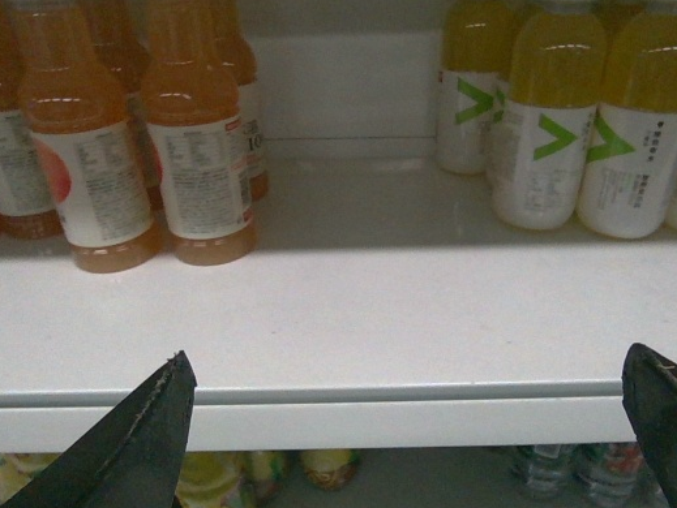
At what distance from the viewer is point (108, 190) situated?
354 millimetres

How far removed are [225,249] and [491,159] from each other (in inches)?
10.24

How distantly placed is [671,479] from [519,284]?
0.907ft

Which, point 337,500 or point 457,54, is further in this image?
point 337,500

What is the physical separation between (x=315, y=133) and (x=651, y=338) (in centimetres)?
37.7

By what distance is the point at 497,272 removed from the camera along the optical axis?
367mm

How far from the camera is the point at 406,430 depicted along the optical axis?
0.279m

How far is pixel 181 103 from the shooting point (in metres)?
0.331

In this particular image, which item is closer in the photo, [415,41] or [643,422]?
[643,422]

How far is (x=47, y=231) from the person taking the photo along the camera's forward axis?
1.412 feet

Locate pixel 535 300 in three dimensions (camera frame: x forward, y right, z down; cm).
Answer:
(33.7, 12.9, 3.1)

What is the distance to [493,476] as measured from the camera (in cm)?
55.5

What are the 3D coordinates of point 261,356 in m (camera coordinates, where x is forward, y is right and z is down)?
(0.302, -0.044, 0.059)

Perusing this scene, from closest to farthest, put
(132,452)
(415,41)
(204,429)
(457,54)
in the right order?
(132,452) < (204,429) < (457,54) < (415,41)

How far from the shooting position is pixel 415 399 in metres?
0.278

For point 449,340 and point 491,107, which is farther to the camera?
point 491,107

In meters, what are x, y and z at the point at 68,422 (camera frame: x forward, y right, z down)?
(0.285, -0.146, 0.092)

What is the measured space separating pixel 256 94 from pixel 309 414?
11.28 inches

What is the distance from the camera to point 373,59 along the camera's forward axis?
0.517 meters

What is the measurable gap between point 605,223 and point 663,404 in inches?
13.52

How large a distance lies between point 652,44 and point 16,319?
450 millimetres

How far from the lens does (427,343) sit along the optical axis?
306 mm

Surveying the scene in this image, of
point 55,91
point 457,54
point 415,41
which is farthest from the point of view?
point 415,41
